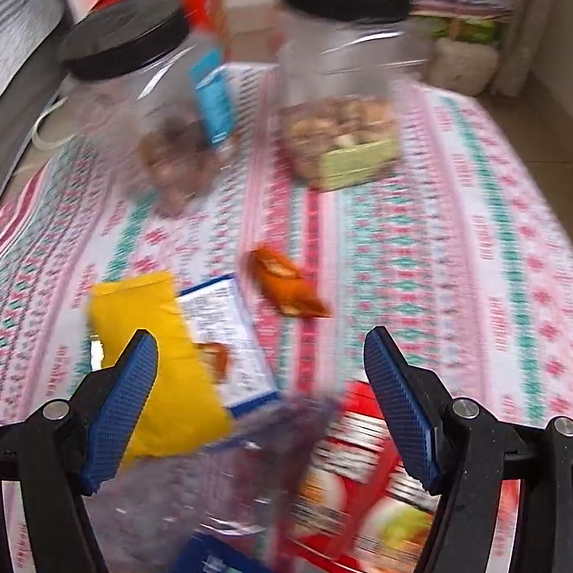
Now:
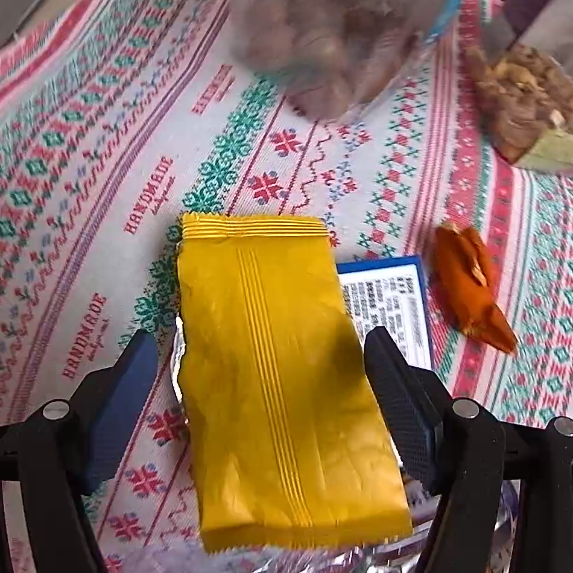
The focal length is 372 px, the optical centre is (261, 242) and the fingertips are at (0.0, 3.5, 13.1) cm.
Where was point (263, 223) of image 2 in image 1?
[136, 281]
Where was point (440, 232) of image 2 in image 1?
[251, 254]
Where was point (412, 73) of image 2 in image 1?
[235, 162]
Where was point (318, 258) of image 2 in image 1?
[165, 290]
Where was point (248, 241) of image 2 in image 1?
[126, 291]
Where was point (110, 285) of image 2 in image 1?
[67, 338]
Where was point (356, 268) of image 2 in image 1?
[191, 290]
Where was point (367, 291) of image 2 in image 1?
[199, 301]
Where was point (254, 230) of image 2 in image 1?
[130, 285]
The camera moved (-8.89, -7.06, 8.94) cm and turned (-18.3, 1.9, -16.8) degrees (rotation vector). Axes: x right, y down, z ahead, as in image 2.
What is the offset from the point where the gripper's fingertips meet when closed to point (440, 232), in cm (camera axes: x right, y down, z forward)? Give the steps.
In image 1: (251, 254)
Lens distortion: too large to triangulate
Depth by eye ≈ 15.9 cm
Right of the camera ≈ 8.3 cm
Down from the camera ≈ -0.4 cm
From the fingertips = (right, down, depth) - fingertips = (8.3, -0.4, 15.9) - (0.0, 3.5, 13.1) = (8.3, -3.9, 2.8) cm
Would the fingertips close on that exact spot? no
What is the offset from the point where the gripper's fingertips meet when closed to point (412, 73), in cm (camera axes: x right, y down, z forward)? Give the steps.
In image 1: (235, 162)
Lens distortion: too large to triangulate
Depth by eye ≈ 18.1 cm
Right of the camera ≈ 8.5 cm
Down from the camera ≈ -9.4 cm
From the fingertips = (right, down, depth) - fingertips = (8.5, -9.4, 18.1) - (0.0, 3.5, 13.1) = (8.5, -12.9, 5.0) cm
Would the fingertips close on that exact spot? no
